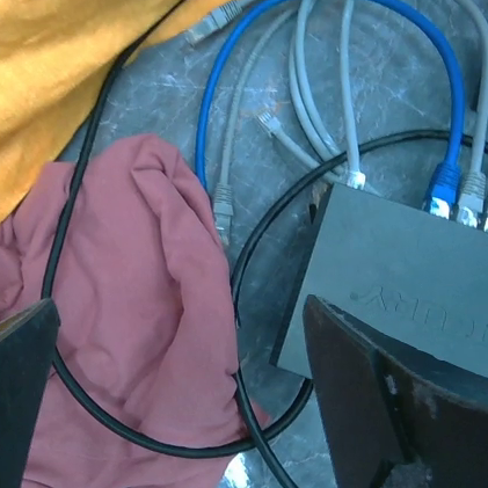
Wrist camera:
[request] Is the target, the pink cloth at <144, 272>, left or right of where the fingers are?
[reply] Pretty sure it's left.
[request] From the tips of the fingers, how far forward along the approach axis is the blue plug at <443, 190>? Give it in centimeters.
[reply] The blue plug at <443, 190> is 9.7 cm ahead.
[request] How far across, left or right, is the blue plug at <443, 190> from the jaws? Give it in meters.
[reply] About 0.140 m to the right.
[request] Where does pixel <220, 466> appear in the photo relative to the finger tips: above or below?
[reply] In the photo, pixel <220, 466> is below the finger tips.
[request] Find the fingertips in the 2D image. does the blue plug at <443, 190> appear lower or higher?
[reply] In the 2D image, the blue plug at <443, 190> appears higher than the fingertips.
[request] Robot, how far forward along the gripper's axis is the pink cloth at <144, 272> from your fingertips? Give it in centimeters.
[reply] Approx. 8.4 cm.
